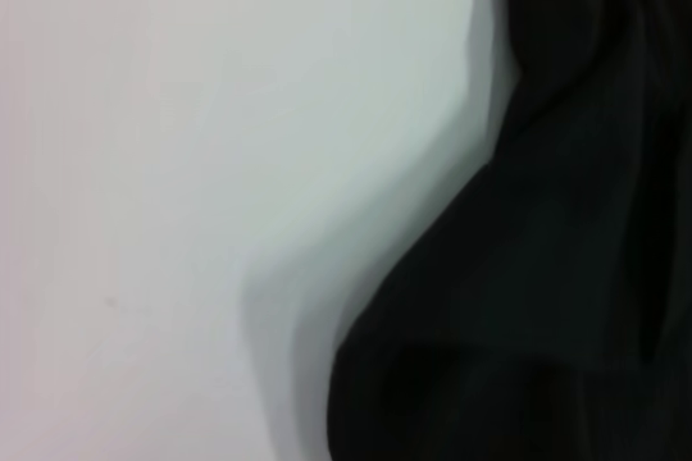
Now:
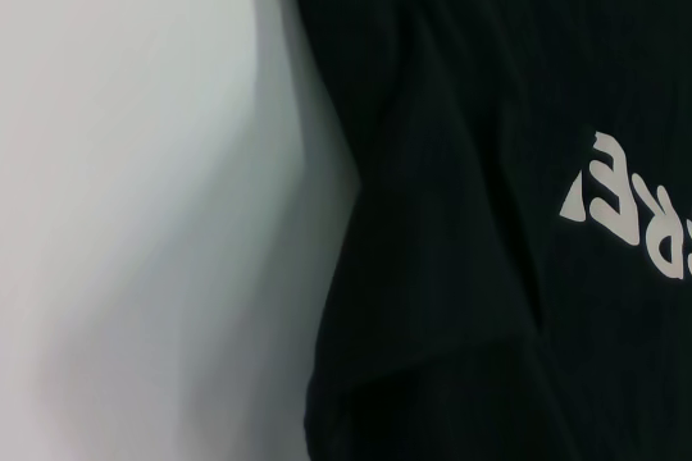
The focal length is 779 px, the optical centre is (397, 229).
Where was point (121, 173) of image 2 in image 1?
[302, 110]
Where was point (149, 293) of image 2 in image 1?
[307, 241]
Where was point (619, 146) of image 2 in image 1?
out of view
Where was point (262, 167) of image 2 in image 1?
[438, 132]
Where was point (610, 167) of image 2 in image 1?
out of view
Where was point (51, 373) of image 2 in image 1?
[200, 303]
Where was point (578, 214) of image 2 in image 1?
out of view
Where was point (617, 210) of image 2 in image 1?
out of view
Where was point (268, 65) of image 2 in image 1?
[464, 26]
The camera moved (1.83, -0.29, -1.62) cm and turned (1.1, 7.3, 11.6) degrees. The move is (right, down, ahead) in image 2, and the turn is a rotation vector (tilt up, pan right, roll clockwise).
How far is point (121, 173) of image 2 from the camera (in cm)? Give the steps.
In image 1: (302, 110)
Lens distortion: small
Without the rotation = (302, 110) rotated by (-1.1, -7.3, -11.6) degrees = (179, 154)
Disparity in x = 179 − 121 = 58 px
Pixels from centre = 179 − 397 = -218 px
Depth = (focal length × move right − pixels from centre × move ahead) ÷ disparity = (779 × 1.83 − (-218) × (-1.62)) ÷ 58 = (1425.57 − 353.16) ÷ 58 = 1072.41 ÷ 58 = 18.5 cm
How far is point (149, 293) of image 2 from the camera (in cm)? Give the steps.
In image 1: (307, 241)
Lens distortion: small
Without the rotation = (307, 241) rotated by (-1.1, -7.3, -11.6) degrees = (211, 285)
Disparity in x = 211 − 149 = 62 px
Pixels from centre = 211 − 397 = -186 px
Depth = (focal length × move right − pixels from centre × move ahead) ÷ disparity = (779 × 1.83 − (-186) × (-1.62)) ÷ 62 = (1425.57 − 301.32) ÷ 62 = 1124.25 ÷ 62 = 18.1 cm
